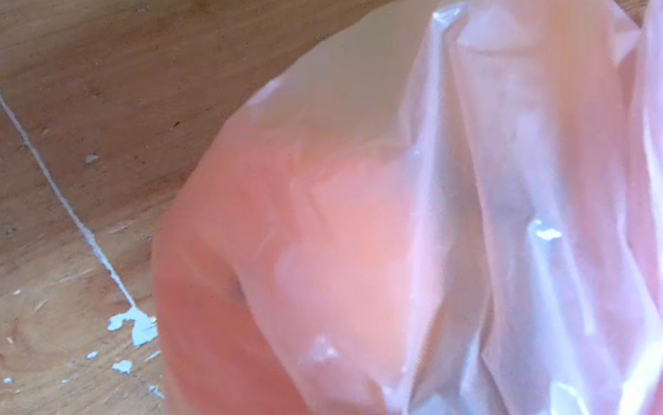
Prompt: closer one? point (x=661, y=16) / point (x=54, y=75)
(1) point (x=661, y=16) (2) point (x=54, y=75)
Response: 1

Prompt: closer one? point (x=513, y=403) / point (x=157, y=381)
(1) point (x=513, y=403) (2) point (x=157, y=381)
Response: 1

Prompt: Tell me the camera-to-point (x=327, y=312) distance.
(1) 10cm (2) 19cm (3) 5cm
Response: 1

